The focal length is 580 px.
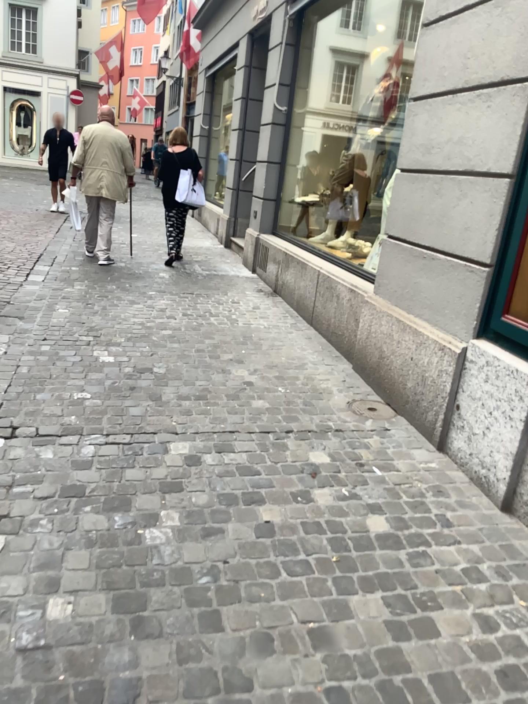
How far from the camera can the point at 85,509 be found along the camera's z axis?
7.25 ft

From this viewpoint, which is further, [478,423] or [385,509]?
[478,423]

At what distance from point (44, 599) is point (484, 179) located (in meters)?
2.53

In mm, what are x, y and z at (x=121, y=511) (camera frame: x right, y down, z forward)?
(-541, 637, 2221)

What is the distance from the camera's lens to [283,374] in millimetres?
3842

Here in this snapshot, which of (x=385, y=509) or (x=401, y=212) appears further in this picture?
(x=401, y=212)

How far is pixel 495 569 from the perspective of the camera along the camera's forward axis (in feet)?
6.91

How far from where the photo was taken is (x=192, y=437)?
9.41 ft

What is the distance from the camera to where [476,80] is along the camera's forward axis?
2846 millimetres

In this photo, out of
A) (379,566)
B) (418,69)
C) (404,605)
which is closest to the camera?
(404,605)

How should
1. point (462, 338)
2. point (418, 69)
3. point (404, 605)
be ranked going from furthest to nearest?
point (418, 69)
point (462, 338)
point (404, 605)

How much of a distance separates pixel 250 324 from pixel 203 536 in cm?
284

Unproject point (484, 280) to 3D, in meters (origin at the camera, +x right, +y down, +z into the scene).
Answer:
(1.04, -0.30, 2.75)

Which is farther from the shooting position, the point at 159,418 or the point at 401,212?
the point at 401,212

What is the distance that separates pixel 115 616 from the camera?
173 centimetres

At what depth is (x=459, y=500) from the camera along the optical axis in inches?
99.6

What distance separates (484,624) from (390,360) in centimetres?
186

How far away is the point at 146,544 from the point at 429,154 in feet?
8.31

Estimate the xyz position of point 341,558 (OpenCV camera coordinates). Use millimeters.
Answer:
(279, 766, 2088)

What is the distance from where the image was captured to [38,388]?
321cm

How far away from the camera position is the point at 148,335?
14.0 ft

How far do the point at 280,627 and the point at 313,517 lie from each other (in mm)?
603

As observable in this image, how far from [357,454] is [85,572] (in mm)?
1438
